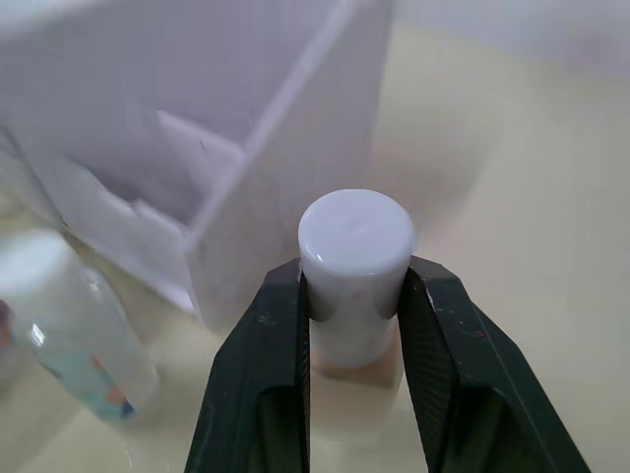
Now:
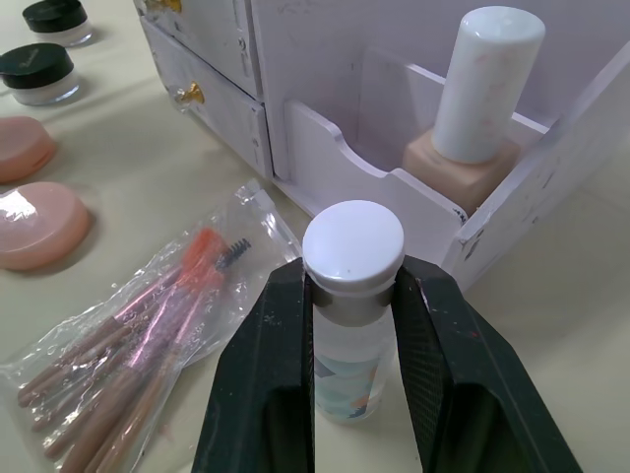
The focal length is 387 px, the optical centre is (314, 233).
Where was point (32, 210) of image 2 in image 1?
out of view
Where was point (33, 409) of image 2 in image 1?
out of view
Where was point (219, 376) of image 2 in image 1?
on the gripper
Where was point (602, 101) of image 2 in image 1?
[277, 127]
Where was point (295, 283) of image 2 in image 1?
on the gripper
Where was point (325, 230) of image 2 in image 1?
moved
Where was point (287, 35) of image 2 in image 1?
[29, 92]
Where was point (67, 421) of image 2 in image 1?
out of view
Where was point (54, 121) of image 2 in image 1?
out of view
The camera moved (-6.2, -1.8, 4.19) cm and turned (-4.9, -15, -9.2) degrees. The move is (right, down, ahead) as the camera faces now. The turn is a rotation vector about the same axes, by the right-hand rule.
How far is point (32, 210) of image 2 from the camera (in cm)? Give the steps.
Same point in image 1: out of view, so can't triangulate
Depth ≈ 21.5 cm
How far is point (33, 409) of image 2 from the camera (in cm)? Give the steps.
Same point in image 1: out of view, so can't triangulate
Depth ≈ 15.9 cm
